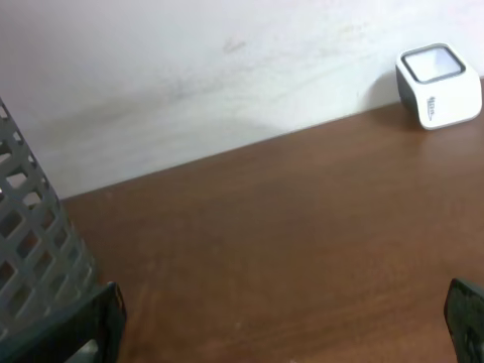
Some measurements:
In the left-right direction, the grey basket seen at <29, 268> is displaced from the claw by 20.7 cm left.
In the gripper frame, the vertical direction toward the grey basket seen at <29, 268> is down.
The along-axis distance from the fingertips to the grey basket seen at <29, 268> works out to 13.2 cm.
